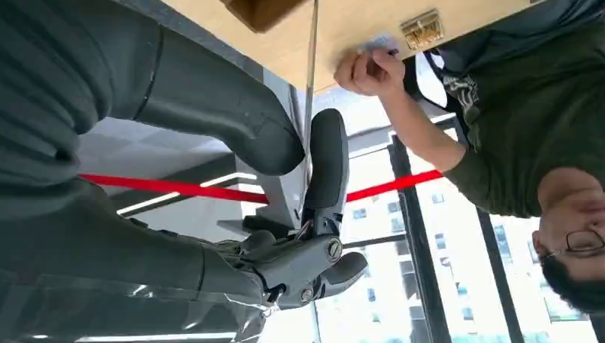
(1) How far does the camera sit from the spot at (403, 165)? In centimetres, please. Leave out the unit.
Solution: 329
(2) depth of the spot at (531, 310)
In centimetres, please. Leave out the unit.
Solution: 259
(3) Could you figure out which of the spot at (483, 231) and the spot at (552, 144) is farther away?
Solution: spot at (483, 231)
